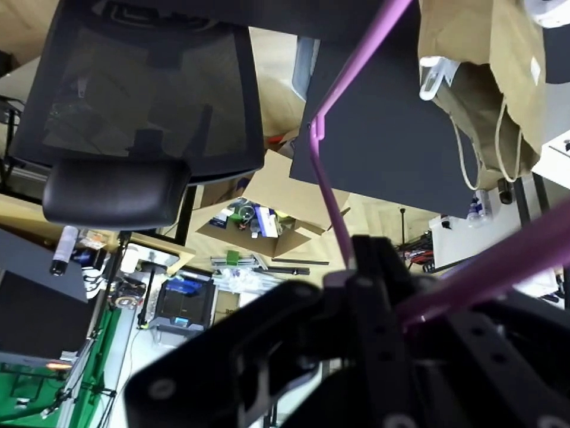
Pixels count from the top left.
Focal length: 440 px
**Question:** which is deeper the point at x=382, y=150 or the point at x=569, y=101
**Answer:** It's the point at x=569, y=101.

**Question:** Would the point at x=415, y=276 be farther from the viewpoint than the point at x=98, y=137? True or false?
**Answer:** False.

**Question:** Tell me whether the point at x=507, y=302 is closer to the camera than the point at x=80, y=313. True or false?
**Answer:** True.

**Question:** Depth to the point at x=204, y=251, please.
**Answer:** 374.6 centimeters.

